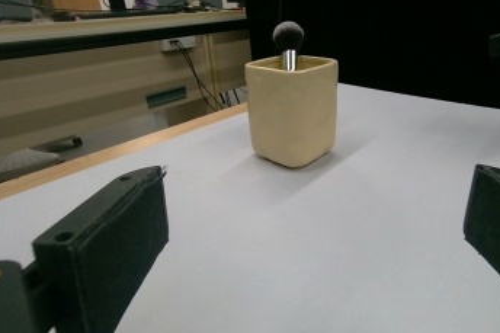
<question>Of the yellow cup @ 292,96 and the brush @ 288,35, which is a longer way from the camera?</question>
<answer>The brush</answer>
